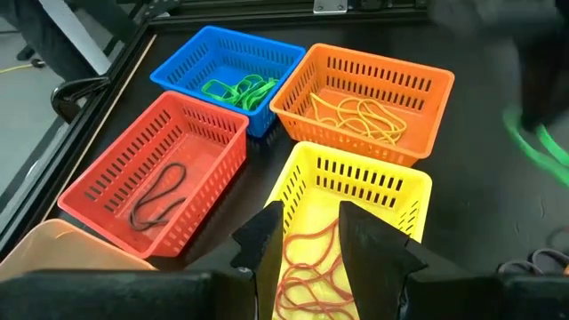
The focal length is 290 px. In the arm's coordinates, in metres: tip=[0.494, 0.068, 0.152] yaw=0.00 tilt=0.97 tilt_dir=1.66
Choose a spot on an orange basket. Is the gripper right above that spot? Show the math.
Orange basket: at (340, 74)
Spot straight below the gripper: (325, 295)
Offset right in the picture: about 0.038 m
Offset up in the picture: about 0.233 m
Picture right, in the arm's axes = (cos(yaw), sin(yaw)) = (cos(0.00), sin(0.00)) = (1.000, 0.000)
Picture up, in the arm's axes = (-sin(yaw), cos(yaw)) = (0.000, 1.000)
Move = offset right * picture right + offset up * picture up = 0.038 * (1.000, 0.000) + 0.233 * (0.000, 1.000) = (0.038, 0.233) m
Goal = tip + move = (0.494, 0.068) + (0.038, 0.233) = (0.532, 0.301) m
Distance to move = sqrt(0.038^2 + 0.233^2) = 0.236 m
Lined up (within 0.02 m)? 0.236 >= 0.02, so no
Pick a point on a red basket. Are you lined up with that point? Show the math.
Red basket: at (187, 132)
Spot straight below the gripper: (325, 295)
Offset right in the picture: about -0.150 m
Offset up in the picture: about 0.183 m
Picture right, in the arm's axes = (cos(yaw), sin(yaw)) = (cos(0.00), sin(0.00)) = (1.000, 0.000)
Picture up, in the arm's axes = (-sin(yaw), cos(yaw)) = (0.000, 1.000)
Move = offset right * picture right + offset up * picture up = -0.150 * (1.000, 0.000) + 0.183 * (0.000, 1.000) = (-0.150, 0.183) m
Goal = tip + move = (0.494, 0.068) + (-0.150, 0.183) = (0.344, 0.251) m
Distance to move = sqrt((-0.150)^2 + 0.183^2) = 0.237 m
Lined up (within 0.02 m)? 0.237 >= 0.02, so no
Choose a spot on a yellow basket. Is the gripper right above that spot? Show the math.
Yellow basket: at (329, 176)
Spot straight below the gripper: (325, 295)
Offset right in the picture: about 0.012 m
Offset up in the picture: about 0.097 m
Picture right, in the arm's axes = (cos(yaw), sin(yaw)) = (cos(0.00), sin(0.00)) = (1.000, 0.000)
Picture up, in the arm's axes = (-sin(yaw), cos(yaw)) = (0.000, 1.000)
Move = offset right * picture right + offset up * picture up = 0.012 * (1.000, 0.000) + 0.097 * (0.000, 1.000) = (0.012, 0.097) m
Goal = tip + move = (0.494, 0.068) + (0.012, 0.097) = (0.506, 0.165) m
Distance to move = sqrt(0.012^2 + 0.097^2) = 0.098 m
Lined up (within 0.02 m)? 0.098 >= 0.02, so no
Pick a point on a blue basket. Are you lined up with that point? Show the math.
Blue basket: at (224, 54)
Spot straight below the gripper: (325, 295)
Offset right in the picture: about -0.112 m
Offset up in the picture: about 0.302 m
Picture right, in the arm's axes = (cos(yaw), sin(yaw)) = (cos(0.00), sin(0.00)) = (1.000, 0.000)
Picture up, in the arm's axes = (-sin(yaw), cos(yaw)) = (0.000, 1.000)
Move = offset right * picture right + offset up * picture up = -0.112 * (1.000, 0.000) + 0.302 * (0.000, 1.000) = (-0.112, 0.302) m
Goal = tip + move = (0.494, 0.068) + (-0.112, 0.302) = (0.382, 0.370) m
Distance to move = sqrt((-0.112)^2 + 0.302^2) = 0.322 m
Lined up (within 0.02 m)? 0.322 >= 0.02, so no
